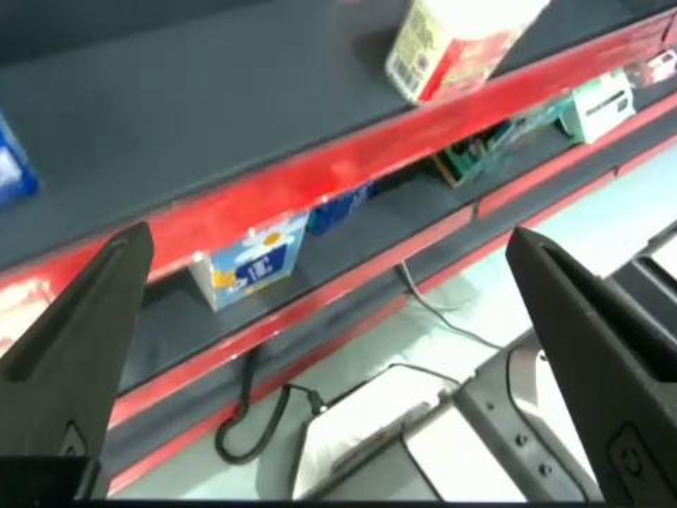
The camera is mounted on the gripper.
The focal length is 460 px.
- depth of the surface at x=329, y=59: 36.6 centimetres
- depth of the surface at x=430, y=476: 32.5 centimetres
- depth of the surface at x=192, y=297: 67.8 centimetres
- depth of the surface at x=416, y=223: 84.5 centimetres
